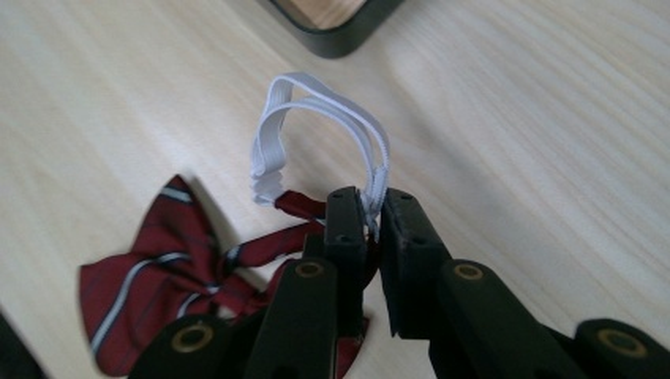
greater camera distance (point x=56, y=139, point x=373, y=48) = point x=56, y=139
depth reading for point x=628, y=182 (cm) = 15.5
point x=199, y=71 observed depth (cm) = 18.9
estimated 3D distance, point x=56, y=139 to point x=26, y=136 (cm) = 2.1
